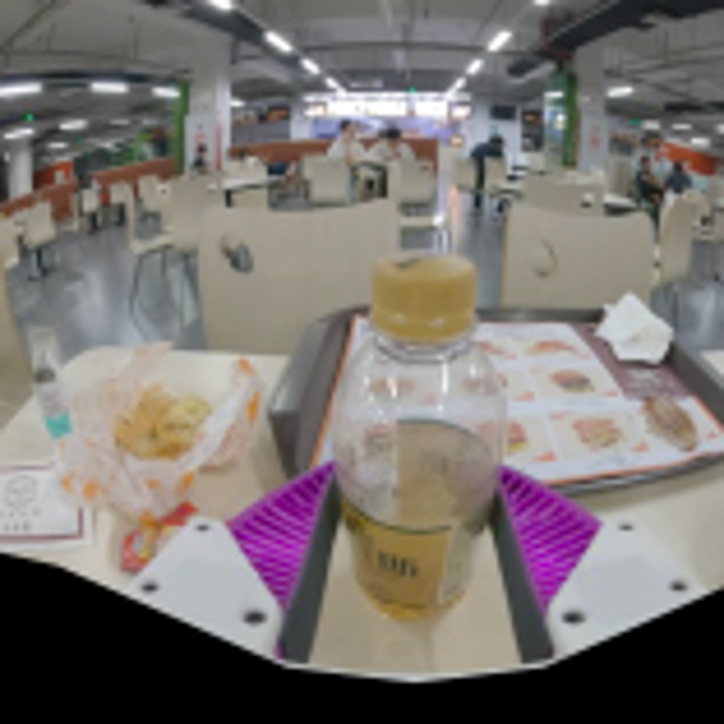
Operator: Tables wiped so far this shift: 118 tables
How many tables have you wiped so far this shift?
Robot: 118 tables
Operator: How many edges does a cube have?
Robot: A cube has twelve edges.
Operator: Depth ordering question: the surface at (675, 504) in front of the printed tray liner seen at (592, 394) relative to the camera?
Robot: Yes
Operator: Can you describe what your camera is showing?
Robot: A capped bottle stands between purple-and-grey gripper fingers on a table with a tray and a paper-wrapped snack, in a large dining hall with chairs and a few people.
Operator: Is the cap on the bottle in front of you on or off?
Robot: The cap is on the bottle.
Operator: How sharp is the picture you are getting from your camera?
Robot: The picture is rather blurry and low in detail.
